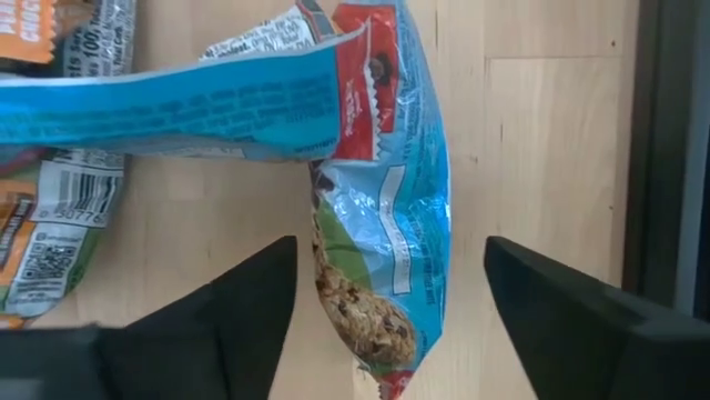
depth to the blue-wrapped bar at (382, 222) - 3.5 inches
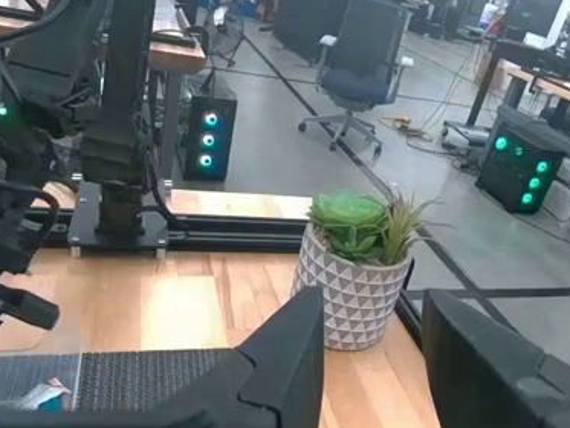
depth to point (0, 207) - 14.7 inches
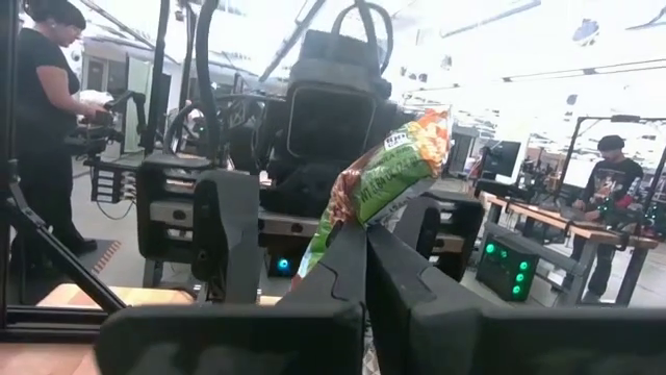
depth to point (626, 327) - 1.3 inches
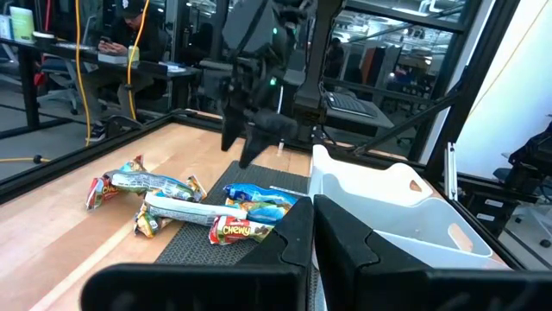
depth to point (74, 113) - 124.3 inches
